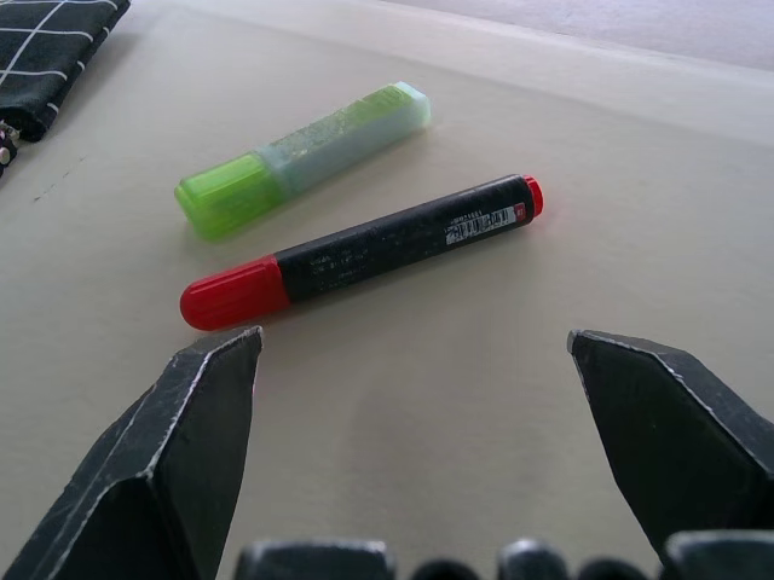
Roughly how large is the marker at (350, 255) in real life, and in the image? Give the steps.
Physical size ≈ 12.0 cm
Opposite edges: (183, 314), (539, 190)
Size in pixels = sqrt((539 - 183)^2 + (314 - 190)^2) = 377 px
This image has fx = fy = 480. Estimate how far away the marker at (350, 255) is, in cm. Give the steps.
Distance from the camera = focal length * physical size / size in pixels = 480 * 12.0 / 377 = 15.3 cm
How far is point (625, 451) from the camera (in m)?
0.081
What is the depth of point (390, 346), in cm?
14.0
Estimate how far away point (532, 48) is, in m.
0.229
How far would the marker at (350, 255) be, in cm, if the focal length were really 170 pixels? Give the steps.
Distance from the camera = focal length * physical size / size in pixels = 170 * 12.0 / 377 = 5.4 cm
